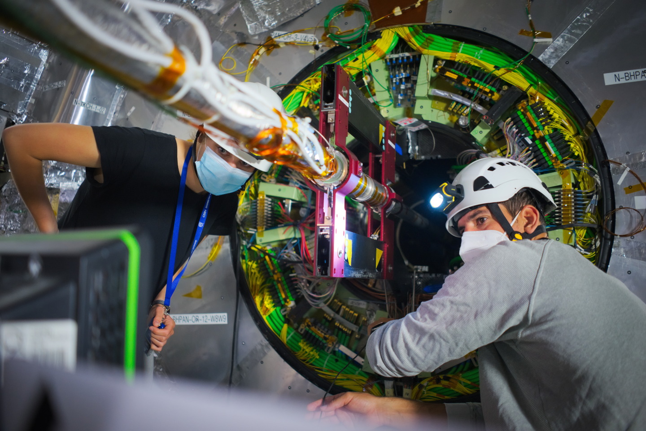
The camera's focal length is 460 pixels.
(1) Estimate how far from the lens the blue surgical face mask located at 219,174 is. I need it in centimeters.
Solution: The blue surgical face mask located at 219,174 sits about 104.2 centimeters away.
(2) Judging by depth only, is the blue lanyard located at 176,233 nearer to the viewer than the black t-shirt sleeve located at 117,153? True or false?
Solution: False.
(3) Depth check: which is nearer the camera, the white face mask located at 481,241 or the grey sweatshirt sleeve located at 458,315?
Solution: The grey sweatshirt sleeve is nearer the lens.
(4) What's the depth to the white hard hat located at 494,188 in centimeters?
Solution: About 110.1 centimeters.
